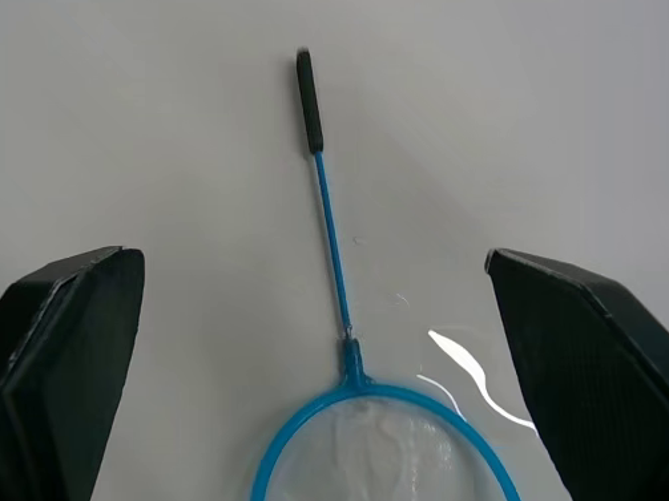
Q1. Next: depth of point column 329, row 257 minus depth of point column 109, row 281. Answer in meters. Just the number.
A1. 0.089

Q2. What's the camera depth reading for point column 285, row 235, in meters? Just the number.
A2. 0.170

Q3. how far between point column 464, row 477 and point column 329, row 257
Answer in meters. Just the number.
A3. 0.076

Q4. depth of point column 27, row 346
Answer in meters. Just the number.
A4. 0.060

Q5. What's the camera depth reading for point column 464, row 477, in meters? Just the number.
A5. 0.153

